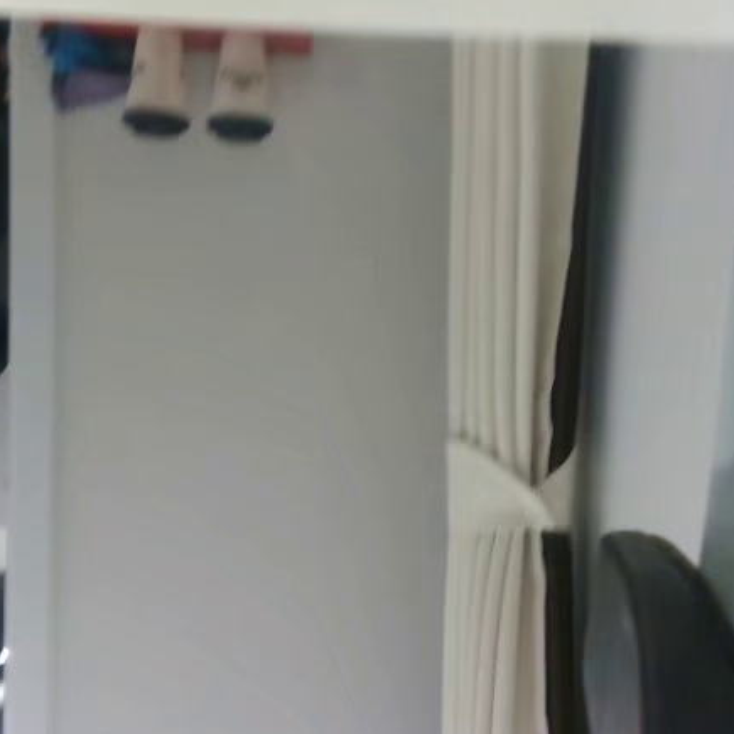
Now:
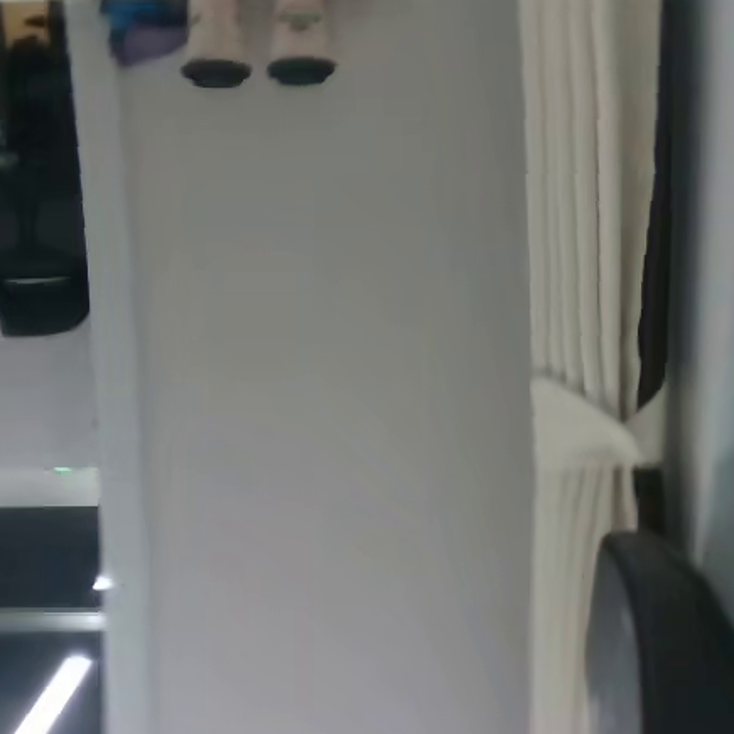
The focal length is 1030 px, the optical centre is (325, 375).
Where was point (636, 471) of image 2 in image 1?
[546, 536]
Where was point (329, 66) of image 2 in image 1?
[268, 124]
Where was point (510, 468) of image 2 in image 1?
[424, 530]
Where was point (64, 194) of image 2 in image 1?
out of view
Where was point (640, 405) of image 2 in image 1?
[550, 470]
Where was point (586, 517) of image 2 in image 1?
[496, 582]
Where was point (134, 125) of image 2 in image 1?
[68, 169]
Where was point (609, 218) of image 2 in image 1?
[529, 287]
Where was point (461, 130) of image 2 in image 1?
[391, 196]
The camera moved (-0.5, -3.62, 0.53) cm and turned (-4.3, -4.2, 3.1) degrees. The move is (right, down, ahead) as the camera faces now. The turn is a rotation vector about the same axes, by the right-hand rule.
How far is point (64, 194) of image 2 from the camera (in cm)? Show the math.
Match in image 1: out of view, so can't triangulate
Estimated depth ~ 329.6 cm
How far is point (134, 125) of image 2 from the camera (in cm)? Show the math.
Match in image 1: (68, 169)
Lens distortion: small
Without the rotation = (68, 169) rotated by (4.3, 4.2, -3.1) degrees = (130, 104)
Shift in y = 104 - 125 = -21 px
Pixels from centre = 104 - 375 = -271 px
Depth = (focal length * move down - pixels from centre * move ahead) / shift = (1030 * (-3.62) - (-271) * 0.53) / (-21) = (-3728.6 - (-143.63)) / (-21) = -3584.97 / (-21) = 170.7 cm
